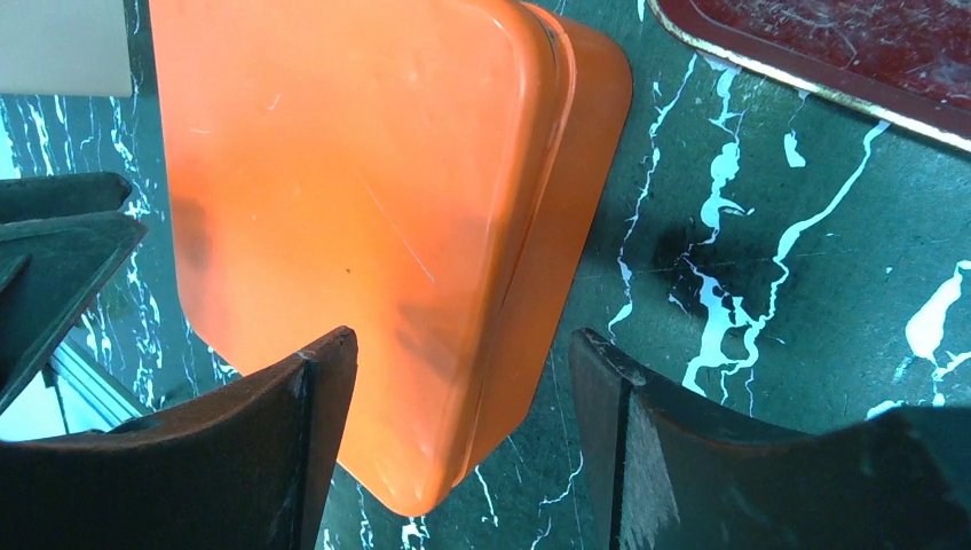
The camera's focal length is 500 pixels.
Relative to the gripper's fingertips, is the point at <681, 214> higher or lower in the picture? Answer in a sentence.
In the picture, the point at <681, 214> appears higher than the gripper's fingertips.

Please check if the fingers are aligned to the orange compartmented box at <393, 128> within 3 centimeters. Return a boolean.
False

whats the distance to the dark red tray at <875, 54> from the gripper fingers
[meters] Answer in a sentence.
The distance separating the dark red tray at <875, 54> from the fingertips is 0.14 meters.

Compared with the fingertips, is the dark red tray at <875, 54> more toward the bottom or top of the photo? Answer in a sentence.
The dark red tray at <875, 54> is nearer the top of the photo than the fingertips.

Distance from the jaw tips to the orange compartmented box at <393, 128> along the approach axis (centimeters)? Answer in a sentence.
The orange compartmented box at <393, 128> lies ahead of the gripper tips, along the gripper axis, by 5 centimeters.

